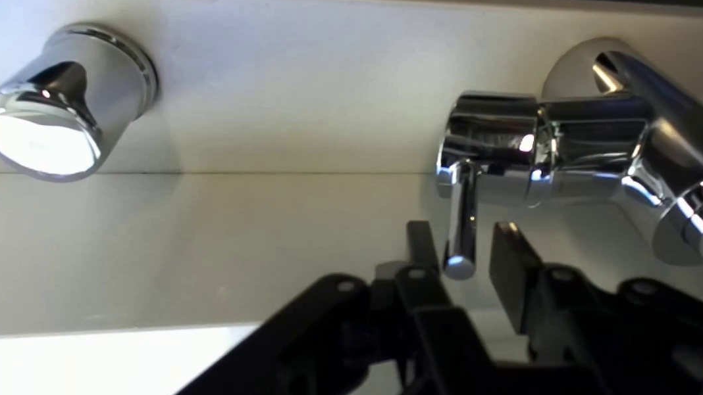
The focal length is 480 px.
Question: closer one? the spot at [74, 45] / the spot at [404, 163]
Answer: spot at [74, 45]

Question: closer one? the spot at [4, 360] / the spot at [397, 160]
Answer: spot at [4, 360]

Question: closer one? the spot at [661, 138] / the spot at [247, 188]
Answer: spot at [661, 138]

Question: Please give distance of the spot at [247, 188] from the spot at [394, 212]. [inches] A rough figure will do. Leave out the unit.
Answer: 3

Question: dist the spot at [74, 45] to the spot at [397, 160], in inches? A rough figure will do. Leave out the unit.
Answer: 6

